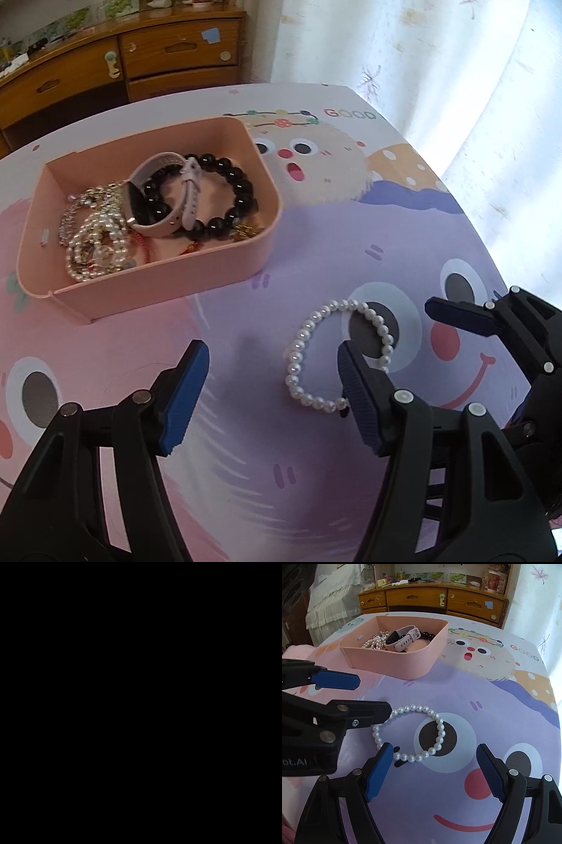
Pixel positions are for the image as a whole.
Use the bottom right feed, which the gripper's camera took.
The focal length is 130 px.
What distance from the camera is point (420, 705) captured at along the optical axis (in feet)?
0.526

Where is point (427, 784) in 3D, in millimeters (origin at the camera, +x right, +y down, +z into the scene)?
(4, 77, 111)

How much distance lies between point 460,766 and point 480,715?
66 millimetres

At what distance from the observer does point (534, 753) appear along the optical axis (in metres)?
0.111

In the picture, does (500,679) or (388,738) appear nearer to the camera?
(388,738)

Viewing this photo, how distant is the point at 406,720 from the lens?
15.1 cm

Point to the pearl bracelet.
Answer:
(408, 734)

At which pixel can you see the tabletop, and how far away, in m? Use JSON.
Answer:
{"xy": [504, 710], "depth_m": 0.148}

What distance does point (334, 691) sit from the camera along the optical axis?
0.190 m

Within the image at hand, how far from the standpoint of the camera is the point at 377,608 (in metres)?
0.872

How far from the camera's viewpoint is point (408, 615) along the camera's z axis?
13.93 inches

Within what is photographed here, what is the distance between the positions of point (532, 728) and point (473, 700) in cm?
9.6

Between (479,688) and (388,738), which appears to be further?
(479,688)

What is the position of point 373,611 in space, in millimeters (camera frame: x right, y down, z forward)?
(-456, -827, 917)

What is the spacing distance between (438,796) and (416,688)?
0.433ft

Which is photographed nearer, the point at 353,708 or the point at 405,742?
the point at 353,708

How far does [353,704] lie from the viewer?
78 millimetres

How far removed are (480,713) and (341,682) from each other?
0.167 m

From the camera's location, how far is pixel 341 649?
0.602 feet
